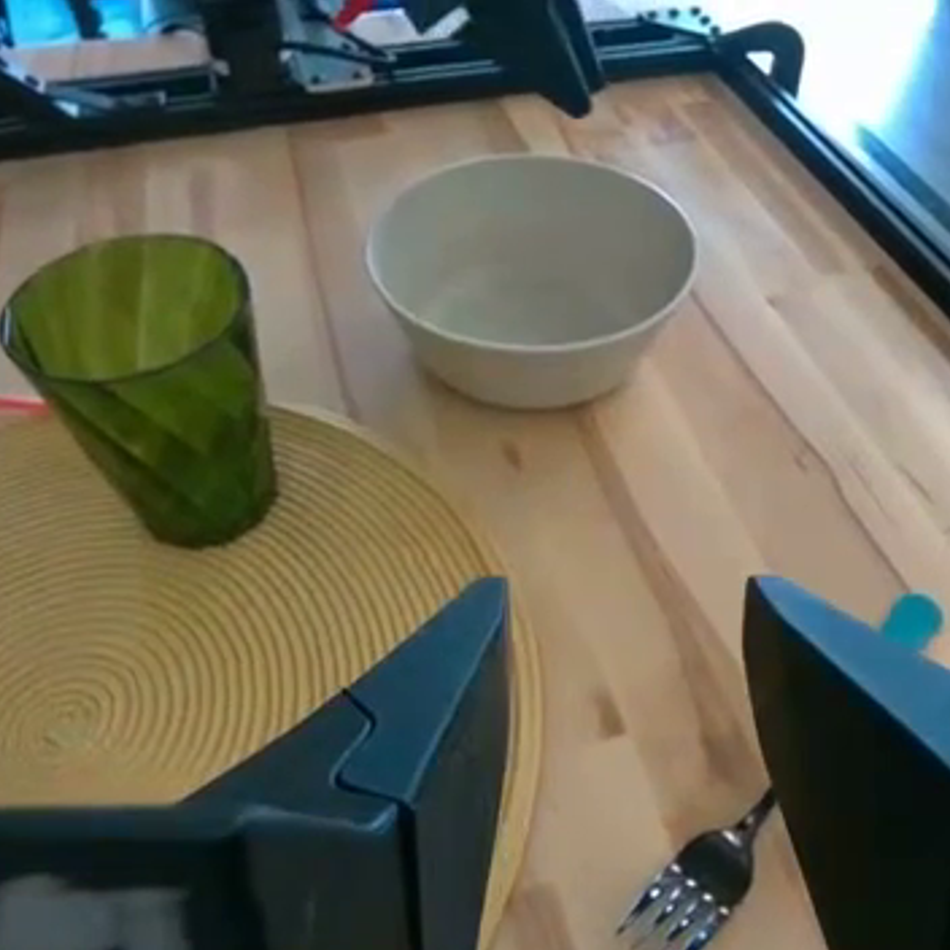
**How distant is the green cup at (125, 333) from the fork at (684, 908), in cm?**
approximately 31.5cm

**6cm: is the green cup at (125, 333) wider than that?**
yes

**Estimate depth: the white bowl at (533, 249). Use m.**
approximately 0.517m

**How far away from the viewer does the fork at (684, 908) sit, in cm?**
approximately 30.0cm

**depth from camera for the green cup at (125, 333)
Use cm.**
approximately 36.9cm

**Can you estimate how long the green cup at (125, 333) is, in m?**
approximately 0.126m

